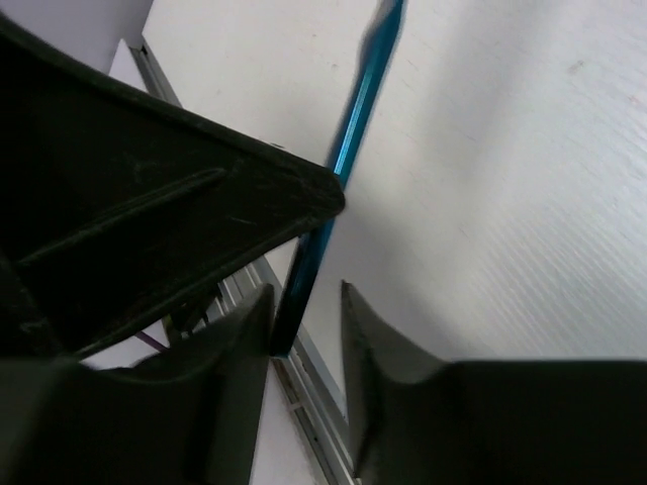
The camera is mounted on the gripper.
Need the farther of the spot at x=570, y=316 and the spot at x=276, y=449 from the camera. the spot at x=276, y=449
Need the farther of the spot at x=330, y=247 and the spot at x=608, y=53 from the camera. the spot at x=330, y=247
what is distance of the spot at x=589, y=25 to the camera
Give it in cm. 16.1 cm
